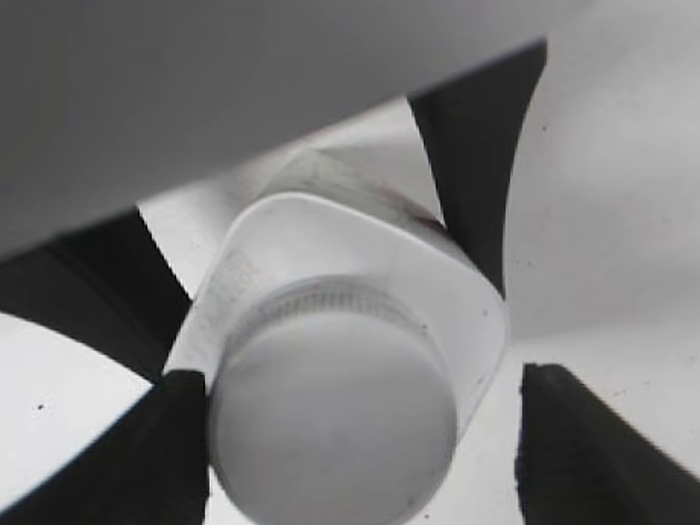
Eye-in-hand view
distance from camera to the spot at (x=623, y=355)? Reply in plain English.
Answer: The camera depth at the spot at (x=623, y=355) is 9 in.
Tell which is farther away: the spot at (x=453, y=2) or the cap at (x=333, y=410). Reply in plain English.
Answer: Measured from the camera, the farther of the spot at (x=453, y=2) and the cap at (x=333, y=410) is the cap at (x=333, y=410).
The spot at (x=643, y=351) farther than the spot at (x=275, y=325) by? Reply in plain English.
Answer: The difference in camera distance, the spot at (x=643, y=351) minus the spot at (x=275, y=325), is 5 in.
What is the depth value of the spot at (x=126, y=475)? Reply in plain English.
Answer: From the viewpoint of this photo, the spot at (x=126, y=475) is 3 in away.
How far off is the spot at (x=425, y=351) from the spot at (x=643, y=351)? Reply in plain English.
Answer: As the crow flies, the spot at (x=643, y=351) to the spot at (x=425, y=351) is 6 in.
